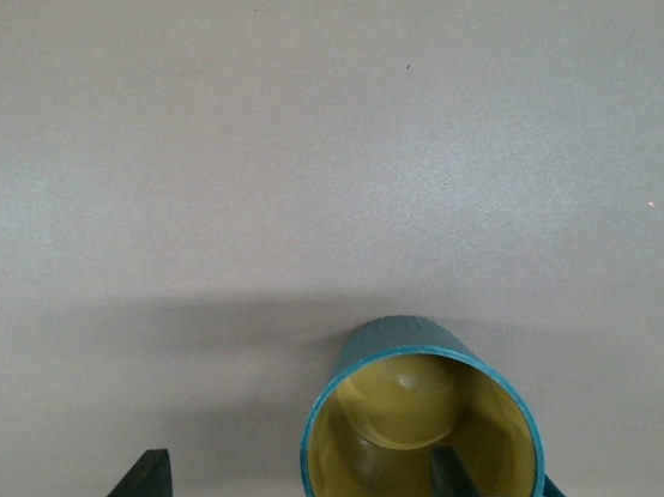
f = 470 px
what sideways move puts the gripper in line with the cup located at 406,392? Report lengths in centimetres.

Best guess: 5 centimetres right.

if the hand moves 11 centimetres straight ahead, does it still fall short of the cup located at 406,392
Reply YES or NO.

NO

